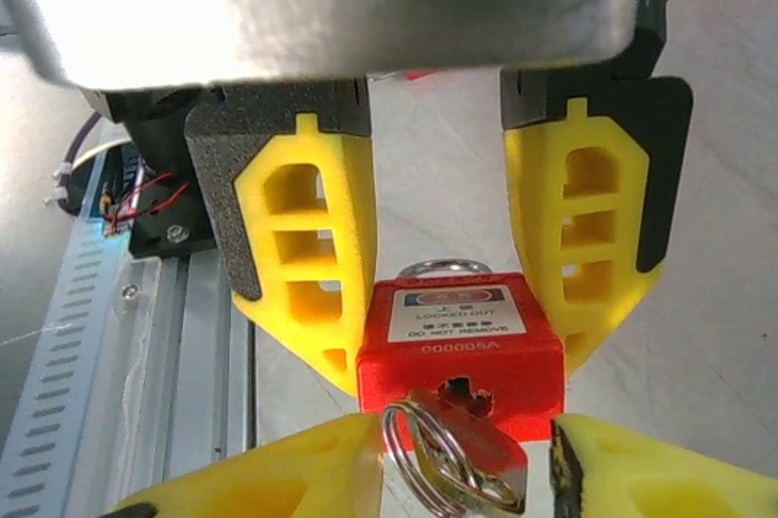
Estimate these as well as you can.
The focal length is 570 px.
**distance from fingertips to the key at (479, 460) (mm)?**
6 mm

